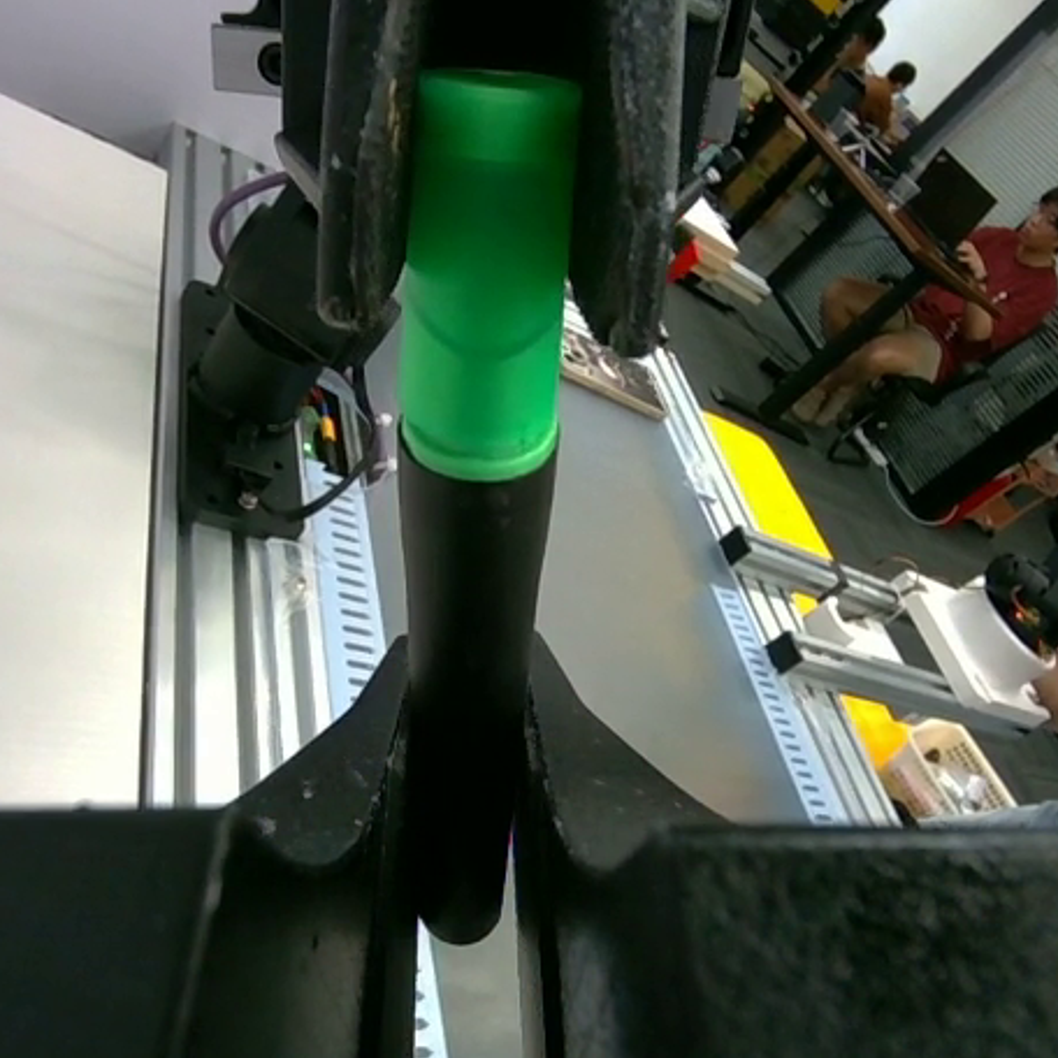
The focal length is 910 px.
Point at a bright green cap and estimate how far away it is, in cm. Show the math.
Position in the image: (495, 133)
Opposite edges: (473, 479), (499, 72)
Span in pixels = √((499 − 473)² + (479 − 72)²) = 408 px
True span ≈ 3.3 cm
Depth = focal length × true span / span in pixels = 910 × 3.3 / 408 = 7.4 cm
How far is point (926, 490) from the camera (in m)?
4.203
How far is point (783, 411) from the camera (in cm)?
368.5
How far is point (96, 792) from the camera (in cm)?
36.3
